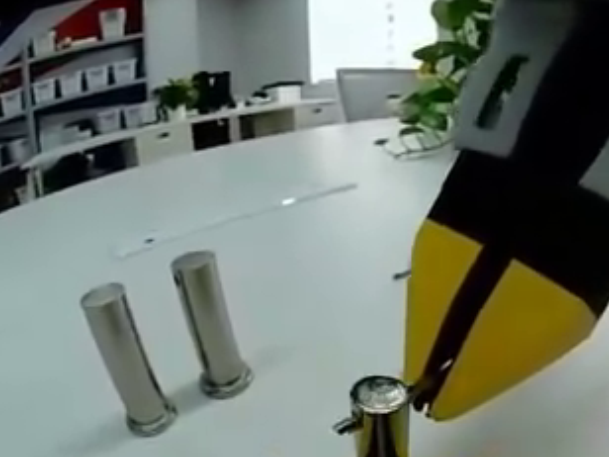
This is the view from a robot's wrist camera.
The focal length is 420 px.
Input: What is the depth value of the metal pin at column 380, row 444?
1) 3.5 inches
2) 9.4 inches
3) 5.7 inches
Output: 1
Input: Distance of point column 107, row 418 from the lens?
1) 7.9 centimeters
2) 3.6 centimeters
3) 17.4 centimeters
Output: 3
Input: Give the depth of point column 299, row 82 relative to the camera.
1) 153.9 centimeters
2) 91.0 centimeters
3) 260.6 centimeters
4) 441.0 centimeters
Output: 4
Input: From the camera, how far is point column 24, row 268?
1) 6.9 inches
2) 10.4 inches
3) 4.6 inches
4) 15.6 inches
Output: 4
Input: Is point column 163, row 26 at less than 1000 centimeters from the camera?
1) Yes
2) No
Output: 1
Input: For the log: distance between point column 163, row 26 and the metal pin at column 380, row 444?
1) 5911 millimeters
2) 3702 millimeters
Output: 1
